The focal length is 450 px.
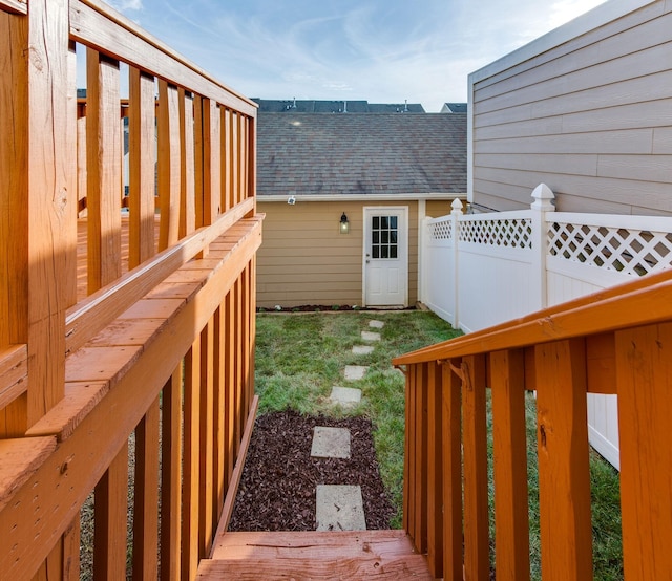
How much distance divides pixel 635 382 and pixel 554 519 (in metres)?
0.34

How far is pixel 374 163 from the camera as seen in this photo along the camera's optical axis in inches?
332

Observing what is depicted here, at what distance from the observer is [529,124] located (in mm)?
4699

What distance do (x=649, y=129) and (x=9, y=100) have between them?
3757mm

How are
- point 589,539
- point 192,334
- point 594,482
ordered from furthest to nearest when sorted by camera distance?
point 594,482 → point 192,334 → point 589,539

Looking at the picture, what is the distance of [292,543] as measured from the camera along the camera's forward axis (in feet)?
6.36

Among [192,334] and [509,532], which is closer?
[509,532]

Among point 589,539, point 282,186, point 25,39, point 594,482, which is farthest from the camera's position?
point 282,186

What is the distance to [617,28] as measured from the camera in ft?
11.2

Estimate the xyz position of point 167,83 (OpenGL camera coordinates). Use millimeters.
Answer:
(-469, 578, -1241)

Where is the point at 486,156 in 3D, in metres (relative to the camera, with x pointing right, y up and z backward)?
(1.96, 1.74, -5.80)

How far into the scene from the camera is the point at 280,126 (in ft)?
30.7

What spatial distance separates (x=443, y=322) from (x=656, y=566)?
20.4 feet

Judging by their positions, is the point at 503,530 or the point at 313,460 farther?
the point at 313,460

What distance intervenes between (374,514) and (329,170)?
21.9 ft

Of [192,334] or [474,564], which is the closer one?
[474,564]

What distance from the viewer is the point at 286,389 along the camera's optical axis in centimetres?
423

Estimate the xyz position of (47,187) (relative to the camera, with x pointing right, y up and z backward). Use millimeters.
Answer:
(-408, 146, -630)

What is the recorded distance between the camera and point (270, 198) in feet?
25.1

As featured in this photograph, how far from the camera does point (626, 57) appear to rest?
3.34 m

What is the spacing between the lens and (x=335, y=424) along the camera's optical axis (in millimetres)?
3625

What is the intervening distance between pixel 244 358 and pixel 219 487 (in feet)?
3.30

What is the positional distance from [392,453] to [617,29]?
363 centimetres
